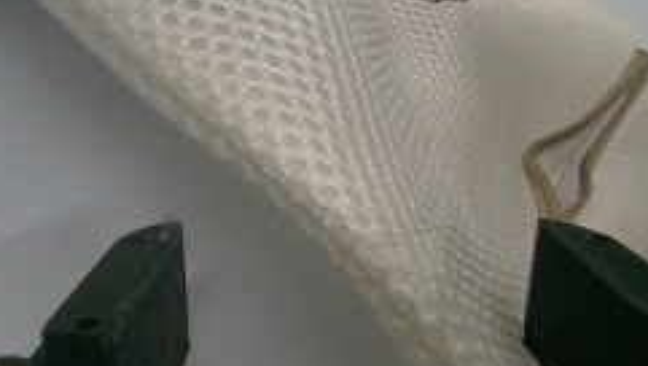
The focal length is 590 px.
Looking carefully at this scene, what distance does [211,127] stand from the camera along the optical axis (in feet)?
0.28

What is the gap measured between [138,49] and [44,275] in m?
0.06

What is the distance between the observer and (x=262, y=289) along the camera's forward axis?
0.14 m

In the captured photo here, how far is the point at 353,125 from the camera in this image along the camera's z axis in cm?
9.6

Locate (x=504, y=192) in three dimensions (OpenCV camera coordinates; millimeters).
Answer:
(53, 3, 176)

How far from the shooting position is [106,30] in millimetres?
87

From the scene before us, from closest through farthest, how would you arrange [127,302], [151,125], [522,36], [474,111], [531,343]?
[127,302] < [531,343] < [151,125] < [474,111] < [522,36]

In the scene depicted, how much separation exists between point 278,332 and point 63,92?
7.8cm

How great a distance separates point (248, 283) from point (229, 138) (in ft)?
0.20

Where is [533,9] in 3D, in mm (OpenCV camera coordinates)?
(77, -63, 224)

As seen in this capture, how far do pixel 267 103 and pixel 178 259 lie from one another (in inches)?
1.16

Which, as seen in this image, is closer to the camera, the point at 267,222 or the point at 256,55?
the point at 256,55

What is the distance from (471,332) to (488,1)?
154mm

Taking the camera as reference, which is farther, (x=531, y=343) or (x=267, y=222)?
(x=267, y=222)

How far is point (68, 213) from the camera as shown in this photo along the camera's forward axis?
125 millimetres

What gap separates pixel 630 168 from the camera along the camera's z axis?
0.22 meters

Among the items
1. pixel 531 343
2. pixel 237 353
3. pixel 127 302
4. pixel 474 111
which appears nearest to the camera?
pixel 127 302

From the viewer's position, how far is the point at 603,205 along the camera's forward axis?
0.20m

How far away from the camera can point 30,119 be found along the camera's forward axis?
133 mm

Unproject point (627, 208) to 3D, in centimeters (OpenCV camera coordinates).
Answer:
(10.3, 0.9, 20.2)

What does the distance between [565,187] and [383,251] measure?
132 mm

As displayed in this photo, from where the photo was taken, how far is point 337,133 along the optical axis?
92 mm
